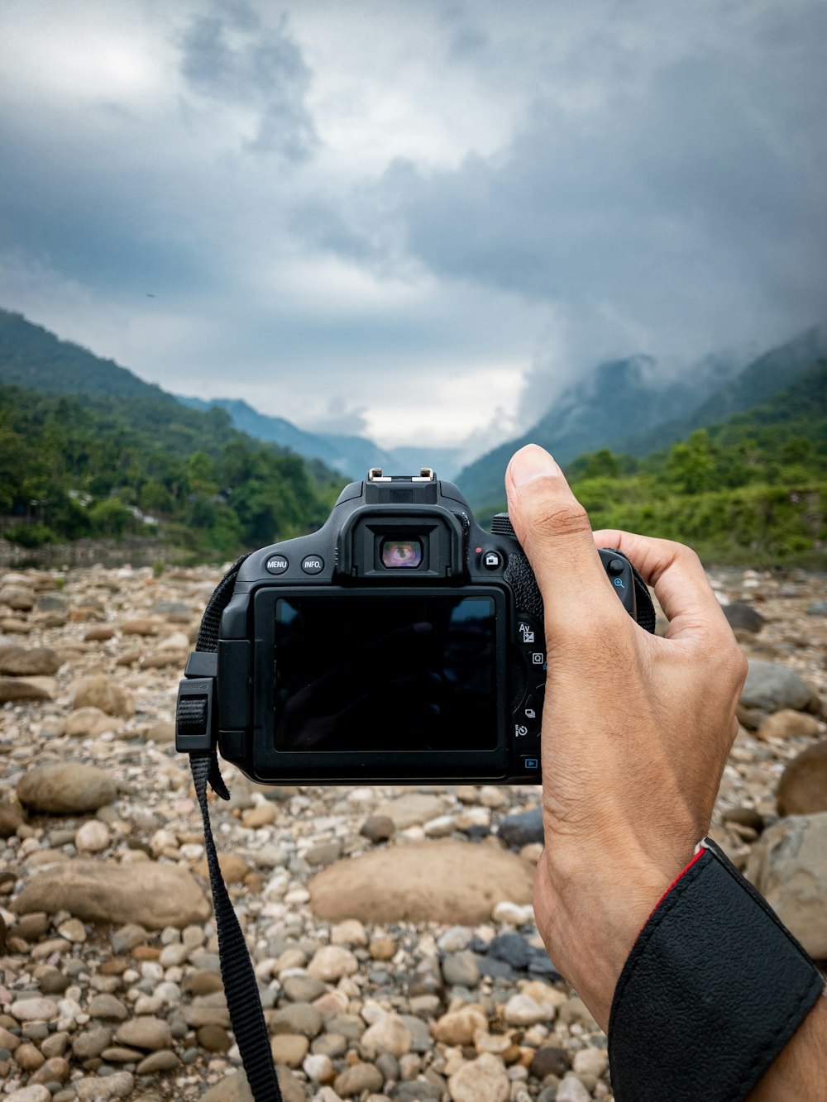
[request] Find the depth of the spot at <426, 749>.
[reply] 25.4 centimetres
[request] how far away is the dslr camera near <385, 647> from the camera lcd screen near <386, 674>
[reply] 0.8 centimetres
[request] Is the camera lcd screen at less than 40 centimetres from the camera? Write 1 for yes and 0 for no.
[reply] 1
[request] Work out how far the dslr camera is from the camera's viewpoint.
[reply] 25.0 centimetres
